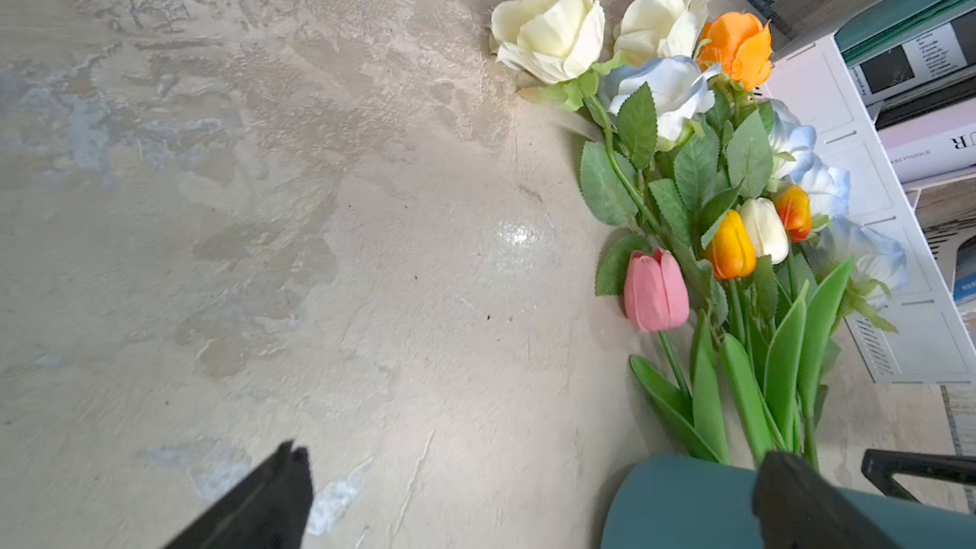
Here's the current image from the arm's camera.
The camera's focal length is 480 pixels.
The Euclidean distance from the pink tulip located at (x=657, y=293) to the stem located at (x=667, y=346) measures 5 cm.
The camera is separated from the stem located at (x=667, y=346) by 30 cm.
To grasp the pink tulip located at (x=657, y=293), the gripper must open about 3 cm.
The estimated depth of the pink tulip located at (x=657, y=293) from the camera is 27 cm.
